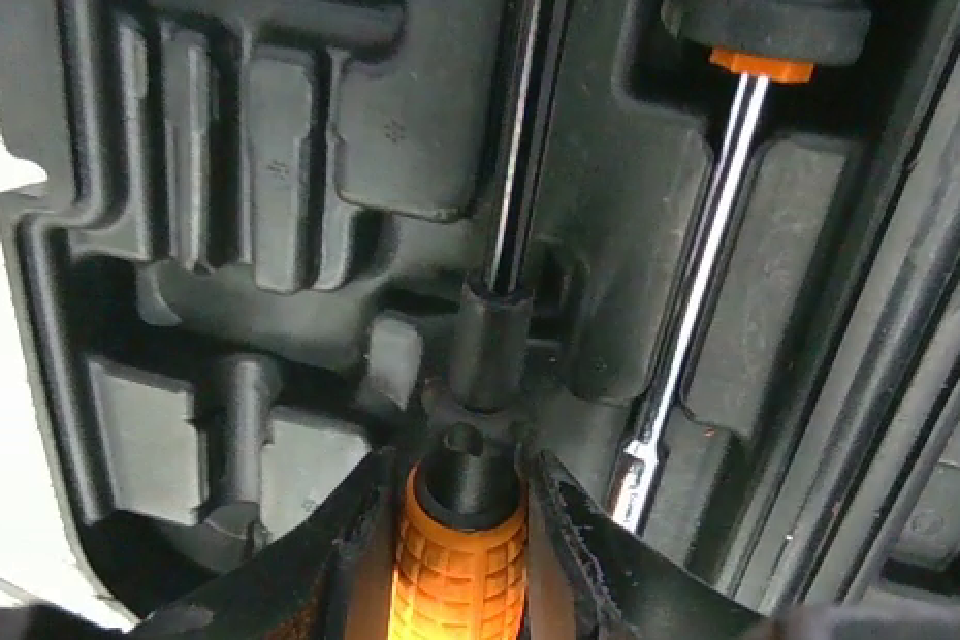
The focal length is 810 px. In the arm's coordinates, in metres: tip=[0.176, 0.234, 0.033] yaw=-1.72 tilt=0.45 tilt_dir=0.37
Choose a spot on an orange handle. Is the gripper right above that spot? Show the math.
Orange handle: pixel (461, 583)
Where the gripper would land: (462, 465)
Error right in the image ≈ 0.006 m
Error up in the image ≈ -0.006 m
Image right, in the arm's axes = (cos(yaw), sin(yaw)) = (cos(-1.72), sin(-1.72)) = (-0.149, -0.989)
Image up, in the arm's axes = (-sin(yaw), cos(yaw)) = (0.989, -0.149)
Move = error right × image right + error up × image up = 0.006 × (-0.149, -0.989) + (-0.006) × (0.989, -0.149) = (-0.007, -0.005) m
Target = tip + move = (0.176, 0.234) + (-0.007, -0.005) = (0.169, 0.229) m
Distance to move = √((-0.007)² + (-0.005)²) = 0.009 m
Lined up (within 0.02 m)? 0.009 < 0.02, so yes
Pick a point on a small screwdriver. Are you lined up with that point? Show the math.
Small screwdriver: pixel (777, 9)
Where the gripper would land: (462, 465)
Error right in the image ≈ 0.043 m
Error up in the image ≈ 0.078 m
Image right, in the arm's axes = (cos(yaw), sin(yaw)) = (cos(-1.72), sin(-1.72)) = (-0.149, -0.989)
Image up, in the arm's axes = (-sin(yaw), cos(yaw)) = (0.989, -0.149)
Move = error right × image right + error up × image up = 0.043 × (-0.149, -0.989) + 0.078 × (0.989, -0.149) = (0.071, -0.054) m
Target = tip + move = (0.176, 0.234) + (0.071, -0.054) = (0.247, 0.180) m
Distance to move = √(0.071² + (-0.054)²) = 0.089 m
Lined up (within 0.02 m)? 0.089 ≥ 0.02, so no
